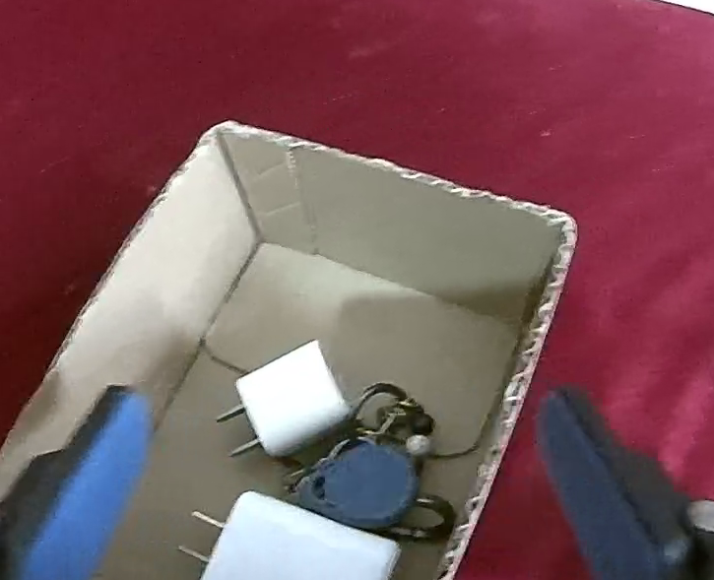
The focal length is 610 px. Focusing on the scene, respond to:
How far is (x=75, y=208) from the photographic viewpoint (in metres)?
0.28

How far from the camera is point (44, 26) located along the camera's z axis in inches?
14.72

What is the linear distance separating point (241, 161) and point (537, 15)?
0.672 ft

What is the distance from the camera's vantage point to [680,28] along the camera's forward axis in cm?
28.7

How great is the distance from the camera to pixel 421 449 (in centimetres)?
18.9

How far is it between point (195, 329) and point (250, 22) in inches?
8.16

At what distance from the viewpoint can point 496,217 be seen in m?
0.17

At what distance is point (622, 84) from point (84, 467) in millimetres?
286

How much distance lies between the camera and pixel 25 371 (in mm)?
234

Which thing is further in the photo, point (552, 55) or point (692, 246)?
point (552, 55)

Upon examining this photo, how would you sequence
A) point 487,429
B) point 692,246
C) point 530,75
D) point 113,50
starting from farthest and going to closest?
point 113,50
point 530,75
point 692,246
point 487,429

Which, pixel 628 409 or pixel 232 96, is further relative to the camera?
pixel 232 96

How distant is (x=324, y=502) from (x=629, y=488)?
11.2cm

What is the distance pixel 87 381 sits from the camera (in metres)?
0.17

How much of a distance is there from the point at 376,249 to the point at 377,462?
76mm

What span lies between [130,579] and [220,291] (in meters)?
0.12

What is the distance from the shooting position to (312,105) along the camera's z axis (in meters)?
0.29

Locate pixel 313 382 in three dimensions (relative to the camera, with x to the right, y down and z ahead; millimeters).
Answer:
(-13, 29, 186)

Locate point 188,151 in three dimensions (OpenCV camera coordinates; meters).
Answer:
(-0.083, -0.067, 0.285)

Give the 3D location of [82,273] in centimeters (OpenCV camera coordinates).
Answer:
(-12.5, -0.6, 25.6)

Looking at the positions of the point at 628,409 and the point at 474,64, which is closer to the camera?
the point at 628,409

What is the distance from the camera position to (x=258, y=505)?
17.2cm

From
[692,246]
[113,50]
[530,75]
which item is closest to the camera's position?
[692,246]
